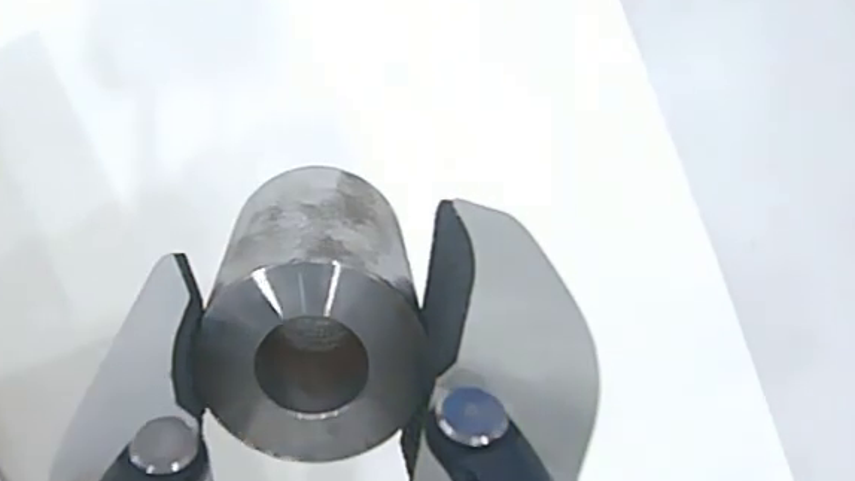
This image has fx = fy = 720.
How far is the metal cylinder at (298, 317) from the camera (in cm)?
10.8
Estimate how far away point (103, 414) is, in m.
0.097
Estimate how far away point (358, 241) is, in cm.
11.3
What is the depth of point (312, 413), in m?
0.111
